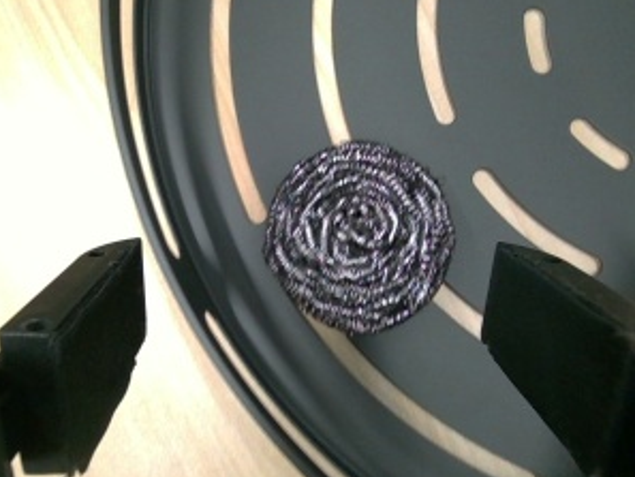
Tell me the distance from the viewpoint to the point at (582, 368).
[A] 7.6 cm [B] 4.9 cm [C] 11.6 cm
[A] 7.6 cm
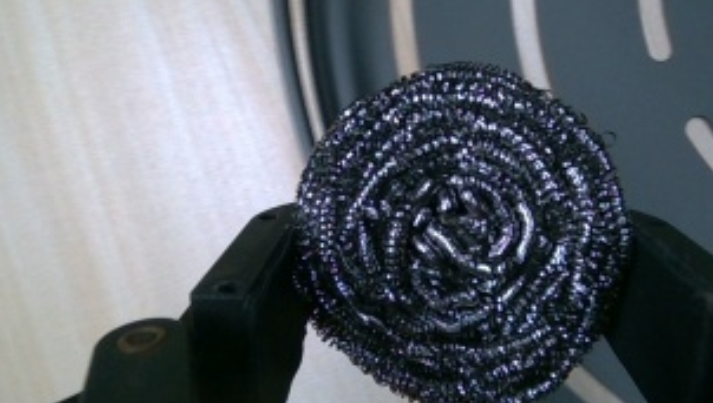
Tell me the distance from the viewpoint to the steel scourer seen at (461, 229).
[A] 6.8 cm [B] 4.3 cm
[A] 6.8 cm
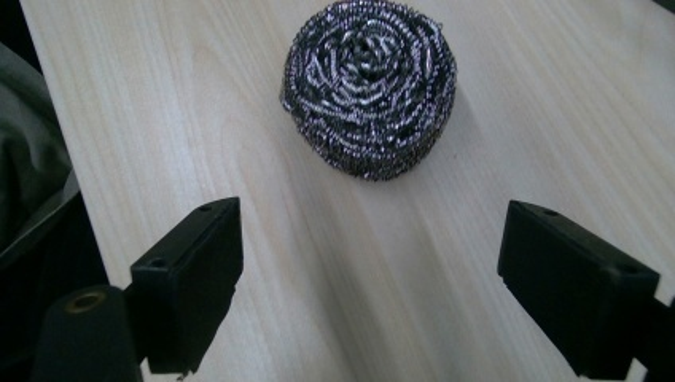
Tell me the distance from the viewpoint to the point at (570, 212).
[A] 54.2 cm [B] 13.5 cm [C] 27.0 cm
[B] 13.5 cm
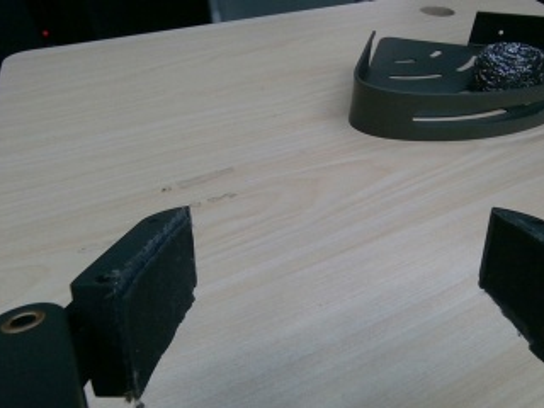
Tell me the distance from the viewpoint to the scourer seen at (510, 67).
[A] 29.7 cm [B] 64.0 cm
[A] 29.7 cm
